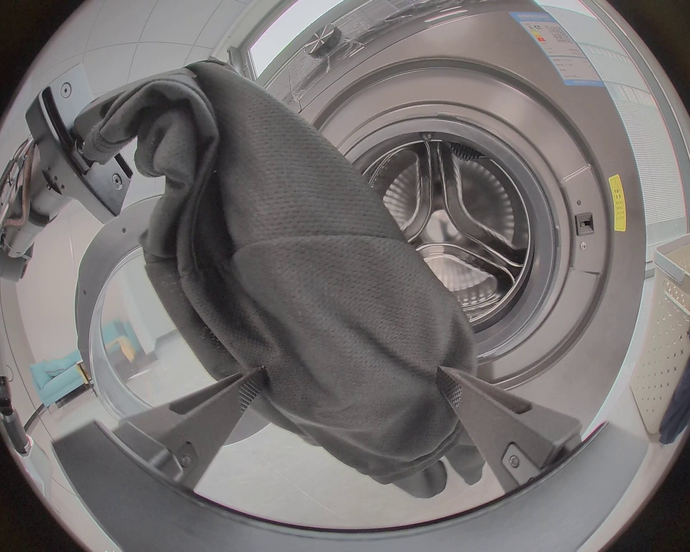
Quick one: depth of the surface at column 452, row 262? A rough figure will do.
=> 0.45 m
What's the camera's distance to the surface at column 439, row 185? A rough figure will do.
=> 0.41 m
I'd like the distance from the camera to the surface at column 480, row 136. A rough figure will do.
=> 0.13 m
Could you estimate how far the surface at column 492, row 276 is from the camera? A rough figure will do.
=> 0.40 m
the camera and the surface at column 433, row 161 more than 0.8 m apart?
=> no
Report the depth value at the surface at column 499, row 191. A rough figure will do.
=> 0.34 m
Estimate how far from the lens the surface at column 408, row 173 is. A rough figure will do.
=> 0.45 m
